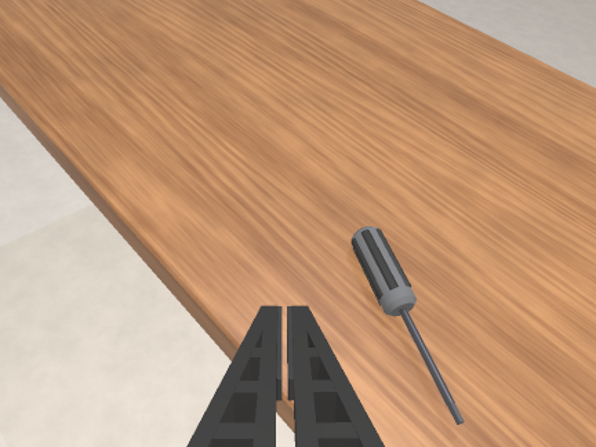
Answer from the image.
Question: Between the screwdriver at (395, 295) and the spot at pixel (563, 329), what's the distance? Spell it out.
Answer: five inches

Question: More than 20 inches between the camera and the spot at pixel (106, 262)? True or false?
Answer: true

Question: The spot at pixel (504, 287) is it farther from camera than the screwdriver at (395, 295)? True or false?
Answer: true

Question: What is the distance between the camera and the spot at pixel (13, 130)? Spell it out.
Answer: fifty-two inches

